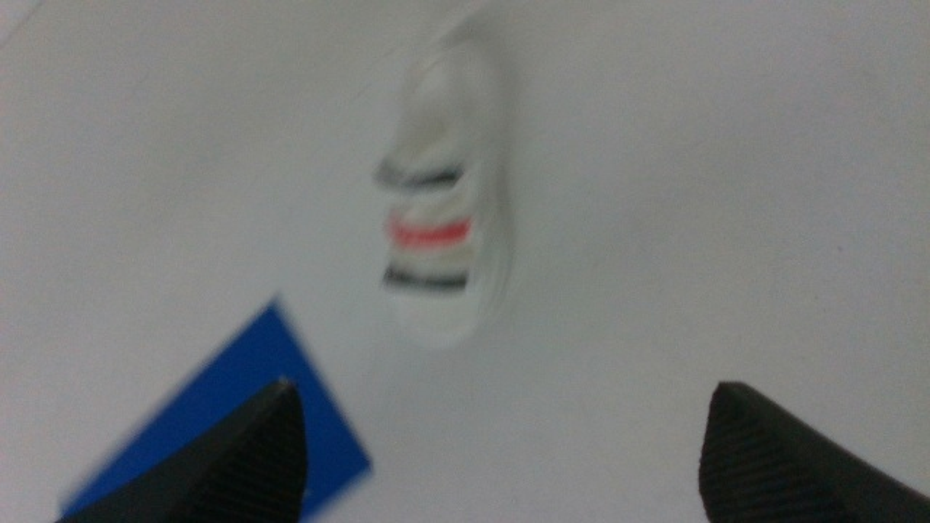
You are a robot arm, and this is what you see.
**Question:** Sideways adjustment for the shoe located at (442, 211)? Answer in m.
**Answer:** My estimate is 0.015 m to the left.

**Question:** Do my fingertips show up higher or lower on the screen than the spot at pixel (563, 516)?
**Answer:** The fingertips are higher in the frame.

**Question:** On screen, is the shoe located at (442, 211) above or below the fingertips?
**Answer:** The shoe located at (442, 211) appears above the fingertips in the picture.

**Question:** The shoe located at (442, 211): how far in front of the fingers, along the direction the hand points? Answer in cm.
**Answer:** About 16.1 cm.

